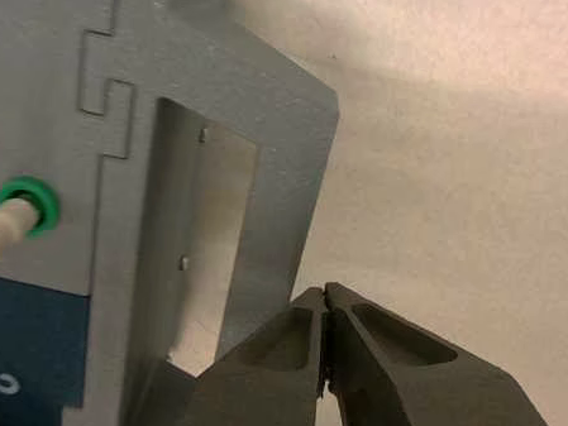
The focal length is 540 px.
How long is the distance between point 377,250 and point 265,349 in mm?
133

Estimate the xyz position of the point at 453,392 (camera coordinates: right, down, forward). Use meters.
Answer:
(0.025, 0.027, 0.079)

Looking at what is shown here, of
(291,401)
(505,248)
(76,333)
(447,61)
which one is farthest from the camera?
(505,248)

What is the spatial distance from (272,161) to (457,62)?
0.110m

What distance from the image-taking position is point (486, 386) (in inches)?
3.17

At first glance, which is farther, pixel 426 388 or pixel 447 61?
pixel 447 61

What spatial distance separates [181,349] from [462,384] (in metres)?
0.186

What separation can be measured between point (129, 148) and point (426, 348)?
0.072 meters

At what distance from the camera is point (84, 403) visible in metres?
0.144

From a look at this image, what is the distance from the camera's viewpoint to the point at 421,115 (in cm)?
19.9

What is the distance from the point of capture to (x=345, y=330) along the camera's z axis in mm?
111

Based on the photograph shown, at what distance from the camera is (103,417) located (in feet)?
0.476

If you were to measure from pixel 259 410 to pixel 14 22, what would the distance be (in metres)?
0.090

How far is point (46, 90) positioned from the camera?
0.370ft

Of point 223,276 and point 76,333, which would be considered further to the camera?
point 223,276

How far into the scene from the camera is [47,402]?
0.145m

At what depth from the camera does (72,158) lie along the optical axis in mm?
118

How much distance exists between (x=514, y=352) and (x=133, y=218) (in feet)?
0.616

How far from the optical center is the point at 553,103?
19.4 centimetres

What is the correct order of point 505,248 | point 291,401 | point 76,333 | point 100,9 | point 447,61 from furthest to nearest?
1. point 505,248
2. point 447,61
3. point 76,333
4. point 100,9
5. point 291,401

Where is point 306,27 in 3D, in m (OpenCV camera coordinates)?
(0.008, -0.066, 0.189)

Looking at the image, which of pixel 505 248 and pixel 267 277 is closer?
pixel 267 277

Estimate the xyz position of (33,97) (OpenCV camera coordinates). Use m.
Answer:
(-0.053, -0.024, 0.114)
